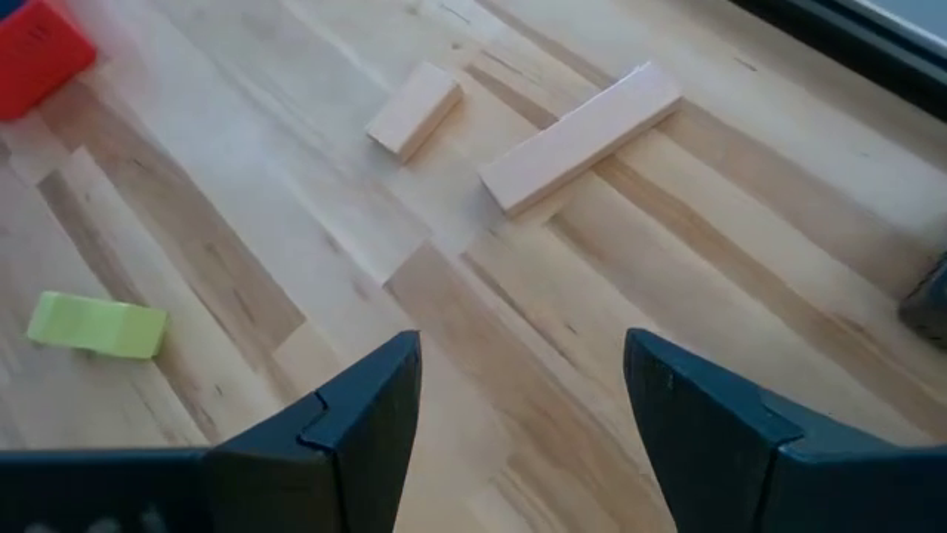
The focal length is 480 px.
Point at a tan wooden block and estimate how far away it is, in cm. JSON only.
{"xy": [557, 154], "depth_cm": 27.1}
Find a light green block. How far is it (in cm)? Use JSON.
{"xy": [113, 327], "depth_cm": 27.0}
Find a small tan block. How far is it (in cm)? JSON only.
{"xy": [416, 110], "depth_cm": 29.3}
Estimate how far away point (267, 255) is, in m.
0.300
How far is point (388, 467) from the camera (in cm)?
8.1
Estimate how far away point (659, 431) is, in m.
0.089
